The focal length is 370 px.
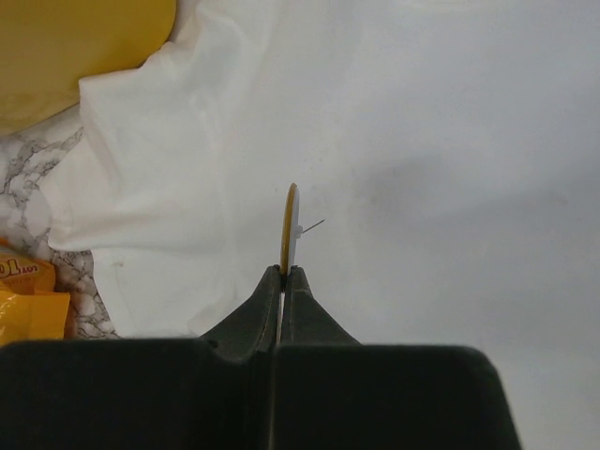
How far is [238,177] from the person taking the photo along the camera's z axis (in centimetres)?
24.8

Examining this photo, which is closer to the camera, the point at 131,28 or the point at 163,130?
the point at 131,28

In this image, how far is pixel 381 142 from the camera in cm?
20.6

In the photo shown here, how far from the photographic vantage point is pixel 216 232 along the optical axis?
10.36 inches

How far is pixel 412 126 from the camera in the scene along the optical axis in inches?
7.79

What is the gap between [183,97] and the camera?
9.55 inches

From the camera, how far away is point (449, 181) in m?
0.19

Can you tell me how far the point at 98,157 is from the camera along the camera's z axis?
0.30 metres

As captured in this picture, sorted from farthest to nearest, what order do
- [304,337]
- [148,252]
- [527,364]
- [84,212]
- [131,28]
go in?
1. [84,212]
2. [148,252]
3. [131,28]
4. [527,364]
5. [304,337]

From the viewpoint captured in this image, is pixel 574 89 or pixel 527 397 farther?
pixel 527 397

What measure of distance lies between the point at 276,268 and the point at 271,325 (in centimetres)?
5.6

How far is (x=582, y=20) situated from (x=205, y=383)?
0.21 m

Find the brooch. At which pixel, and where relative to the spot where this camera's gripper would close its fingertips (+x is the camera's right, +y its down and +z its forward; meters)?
(292, 226), offset (0.002, -0.020, -0.006)

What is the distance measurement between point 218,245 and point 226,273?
0.02m

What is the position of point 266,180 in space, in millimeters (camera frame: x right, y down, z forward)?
(-23, -32, 239)

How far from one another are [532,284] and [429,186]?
72 mm

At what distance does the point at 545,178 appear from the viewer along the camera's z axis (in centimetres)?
17.6

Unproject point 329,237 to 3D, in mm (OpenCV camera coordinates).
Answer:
(17, 5, 227)
